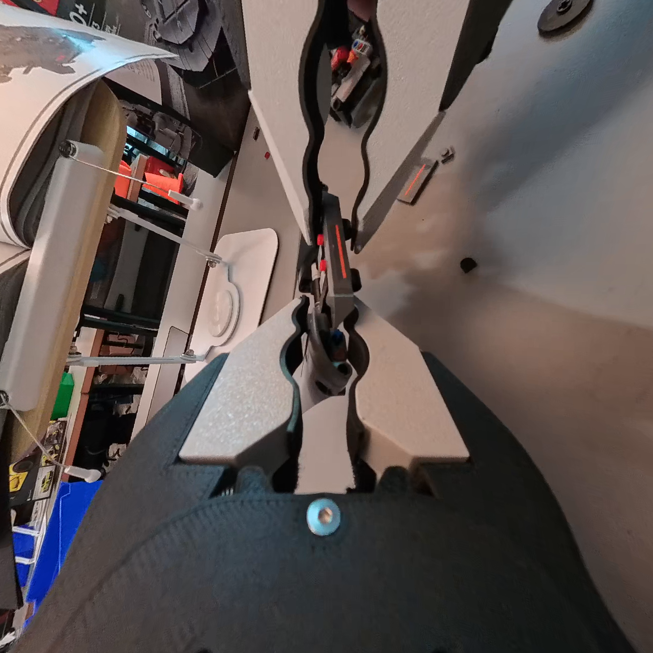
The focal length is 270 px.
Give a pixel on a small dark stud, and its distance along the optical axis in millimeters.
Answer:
(468, 263), 163 millimeters

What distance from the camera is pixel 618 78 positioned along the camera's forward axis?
0.442 ft

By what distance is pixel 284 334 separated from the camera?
0.103m

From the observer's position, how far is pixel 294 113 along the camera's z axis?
0.099 m

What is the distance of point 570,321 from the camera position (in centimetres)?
13.1

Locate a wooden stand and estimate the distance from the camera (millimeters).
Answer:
(84, 247), 224 millimeters

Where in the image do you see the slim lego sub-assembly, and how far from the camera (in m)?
(337,268), 0.107 m

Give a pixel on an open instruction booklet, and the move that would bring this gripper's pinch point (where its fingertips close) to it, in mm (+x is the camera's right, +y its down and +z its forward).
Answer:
(53, 63), offset (-205, -181, 54)

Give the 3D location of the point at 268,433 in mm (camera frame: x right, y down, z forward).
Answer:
(-14, 26, 68)

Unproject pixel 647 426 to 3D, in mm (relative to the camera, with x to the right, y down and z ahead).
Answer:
(128, 40, 109)

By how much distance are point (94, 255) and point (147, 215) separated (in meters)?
1.104

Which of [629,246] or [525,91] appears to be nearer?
[629,246]

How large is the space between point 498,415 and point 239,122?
52.5 centimetres

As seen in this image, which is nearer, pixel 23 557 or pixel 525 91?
pixel 525 91

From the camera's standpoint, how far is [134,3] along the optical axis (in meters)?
0.326

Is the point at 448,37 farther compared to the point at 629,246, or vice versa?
the point at 629,246

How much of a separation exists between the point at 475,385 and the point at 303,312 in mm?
107

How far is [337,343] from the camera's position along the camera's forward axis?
0.108m

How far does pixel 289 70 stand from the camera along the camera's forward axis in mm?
91

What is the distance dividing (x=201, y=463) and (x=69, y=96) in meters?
0.277

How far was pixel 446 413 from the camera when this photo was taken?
0.073 m

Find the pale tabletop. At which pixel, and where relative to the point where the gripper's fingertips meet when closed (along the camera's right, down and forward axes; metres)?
(530, 353), offset (0.103, 0.029, -0.012)
